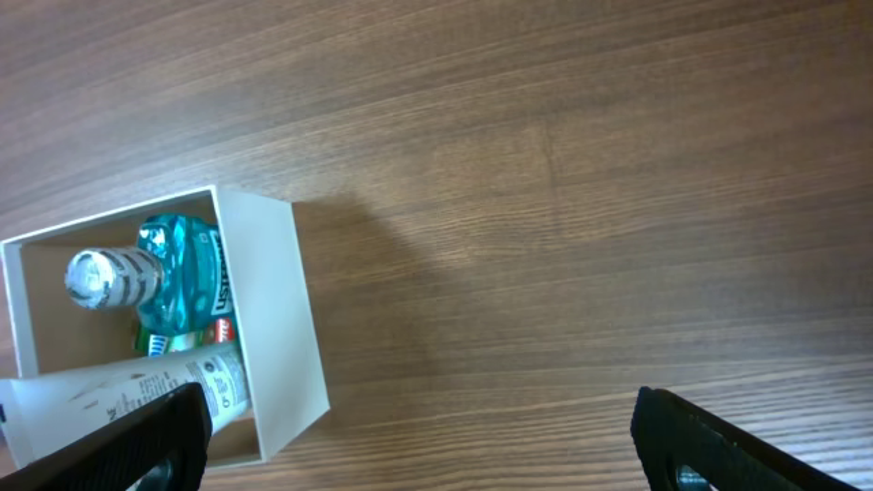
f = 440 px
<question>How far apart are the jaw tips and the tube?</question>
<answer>8.2 inches.</answer>
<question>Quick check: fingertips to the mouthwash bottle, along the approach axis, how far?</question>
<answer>5.8 inches.</answer>
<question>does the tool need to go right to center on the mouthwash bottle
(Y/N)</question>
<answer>N.</answer>
